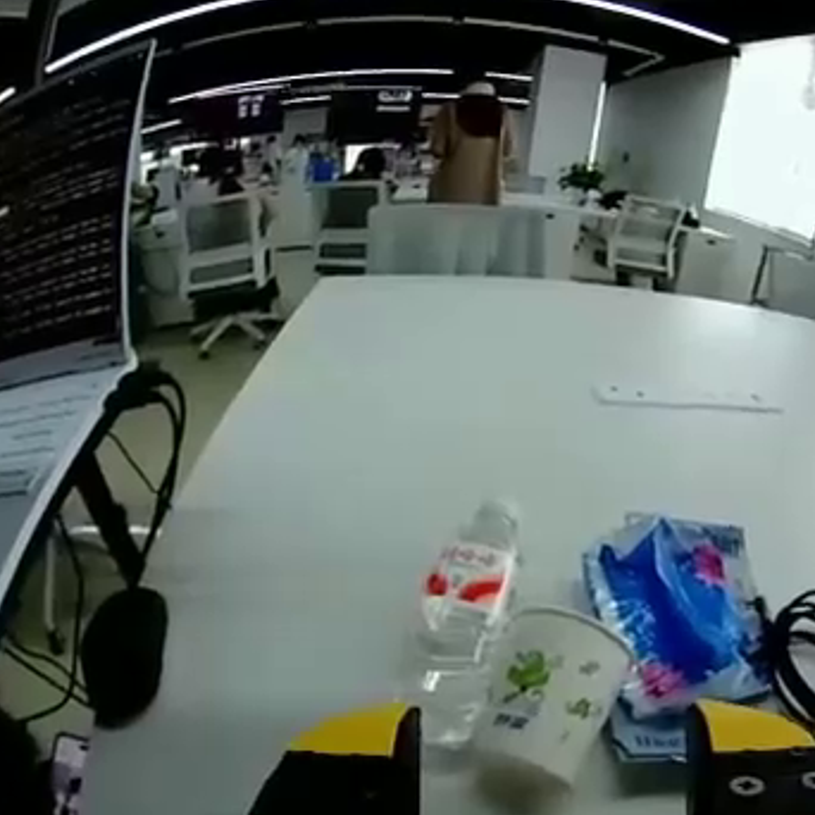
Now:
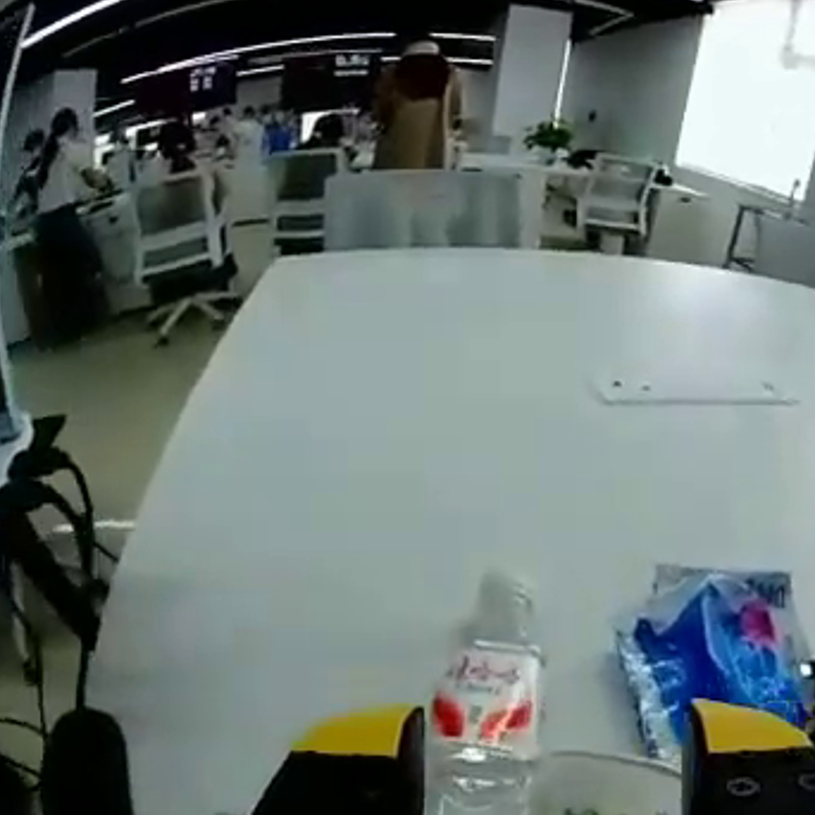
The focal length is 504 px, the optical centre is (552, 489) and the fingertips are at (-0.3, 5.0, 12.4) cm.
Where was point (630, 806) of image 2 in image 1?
[567, 650]
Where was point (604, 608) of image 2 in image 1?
[580, 548]
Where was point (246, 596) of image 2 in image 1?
[285, 524]
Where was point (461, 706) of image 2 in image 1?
[446, 575]
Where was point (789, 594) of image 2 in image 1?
[742, 547]
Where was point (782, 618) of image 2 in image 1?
[734, 565]
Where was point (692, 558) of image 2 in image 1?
[656, 511]
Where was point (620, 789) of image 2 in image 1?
[562, 638]
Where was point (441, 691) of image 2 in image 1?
[434, 568]
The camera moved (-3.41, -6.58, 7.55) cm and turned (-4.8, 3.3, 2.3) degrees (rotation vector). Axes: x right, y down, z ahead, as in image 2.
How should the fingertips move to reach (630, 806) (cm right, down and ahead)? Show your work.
In image 1: (567, 650)
Lens distortion: too large to triangulate
Depth by eye ≈ 17.0 cm
Right of the camera ≈ 3.1 cm
Down from the camera ≈ 12.6 cm
From the fingertips = (right, down, depth) − fingertips = (3.1, 12.6, 17.0) − (-0.3, 5.0, 12.4) = (3.4, 7.6, 4.6) cm
Between the fingers? no
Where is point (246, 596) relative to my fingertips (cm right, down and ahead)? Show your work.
In image 1: (285, 524)
Lens distortion: too large to triangulate
Depth by eye ≈ 27.9 cm
Right of the camera ≈ -19.9 cm
Down from the camera ≈ 7.0 cm
From the fingertips = (right, down, depth) − fingertips = (-19.9, 7.0, 27.9) − (-0.3, 5.0, 12.4) = (-19.6, 2.0, 15.5) cm
Between the fingers? no
